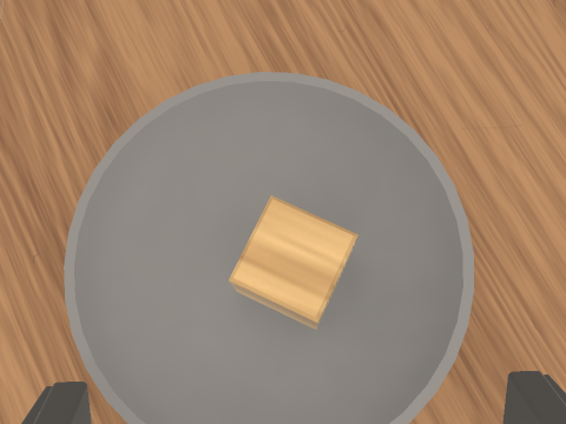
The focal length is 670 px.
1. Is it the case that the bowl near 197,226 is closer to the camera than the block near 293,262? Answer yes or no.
no
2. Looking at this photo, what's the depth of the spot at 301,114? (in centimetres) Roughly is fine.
around 21 centimetres
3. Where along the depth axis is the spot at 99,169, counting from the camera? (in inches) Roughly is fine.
around 8 inches
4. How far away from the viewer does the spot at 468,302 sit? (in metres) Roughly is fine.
around 0.18 metres
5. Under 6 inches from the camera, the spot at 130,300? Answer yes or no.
no
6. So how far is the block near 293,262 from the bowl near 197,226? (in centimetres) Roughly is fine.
around 4 centimetres
